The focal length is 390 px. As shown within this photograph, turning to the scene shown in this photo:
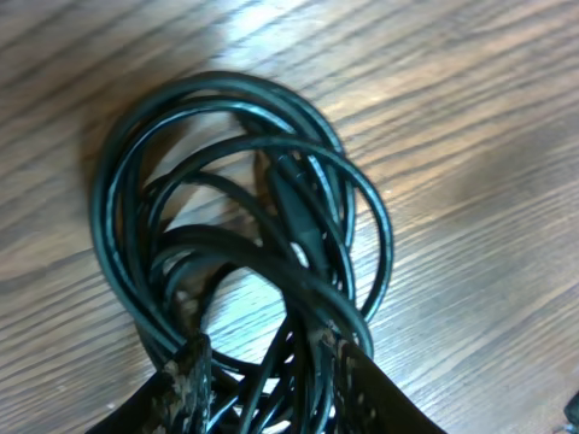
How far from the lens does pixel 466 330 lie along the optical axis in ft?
0.73

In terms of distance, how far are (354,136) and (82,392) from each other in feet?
0.50

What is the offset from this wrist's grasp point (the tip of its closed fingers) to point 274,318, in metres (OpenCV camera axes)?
(-0.003, 0.011, 0.079)

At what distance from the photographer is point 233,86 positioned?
12.2 centimetres

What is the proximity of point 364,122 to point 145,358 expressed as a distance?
13.0 cm

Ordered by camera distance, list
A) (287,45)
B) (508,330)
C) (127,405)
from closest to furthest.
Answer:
(127,405)
(287,45)
(508,330)

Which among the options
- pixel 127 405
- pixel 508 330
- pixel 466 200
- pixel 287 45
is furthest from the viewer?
pixel 508 330

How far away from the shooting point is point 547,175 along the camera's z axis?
189mm

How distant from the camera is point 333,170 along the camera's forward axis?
138 millimetres

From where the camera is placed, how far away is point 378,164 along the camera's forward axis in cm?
15.6

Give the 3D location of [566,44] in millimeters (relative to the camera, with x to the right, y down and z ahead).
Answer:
(112, -70, 160)

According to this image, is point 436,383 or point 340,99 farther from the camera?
point 436,383

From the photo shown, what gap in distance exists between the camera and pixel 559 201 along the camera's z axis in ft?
0.66

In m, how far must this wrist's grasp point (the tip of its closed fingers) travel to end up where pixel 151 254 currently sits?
0.06

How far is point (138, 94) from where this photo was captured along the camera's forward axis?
11.8 cm

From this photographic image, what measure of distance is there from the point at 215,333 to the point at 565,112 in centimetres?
18.2

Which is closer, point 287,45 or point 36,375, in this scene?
point 287,45

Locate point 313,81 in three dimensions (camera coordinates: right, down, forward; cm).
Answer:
(0.8, -4.6, 13.4)

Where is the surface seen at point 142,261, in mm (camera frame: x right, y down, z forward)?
(-50, 15, 131)

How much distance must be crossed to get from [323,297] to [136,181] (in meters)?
0.07

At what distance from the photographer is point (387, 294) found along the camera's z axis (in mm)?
190

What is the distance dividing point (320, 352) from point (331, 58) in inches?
3.78

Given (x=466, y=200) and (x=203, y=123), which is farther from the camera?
(x=466, y=200)

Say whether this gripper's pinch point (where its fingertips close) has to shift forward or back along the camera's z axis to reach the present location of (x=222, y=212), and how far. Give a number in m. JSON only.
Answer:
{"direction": "forward", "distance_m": 0.048}

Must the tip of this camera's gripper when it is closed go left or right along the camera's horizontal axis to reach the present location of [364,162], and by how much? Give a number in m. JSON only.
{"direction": "right", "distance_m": 0.033}

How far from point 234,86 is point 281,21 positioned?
0.03 m

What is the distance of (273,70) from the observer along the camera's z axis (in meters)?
0.13
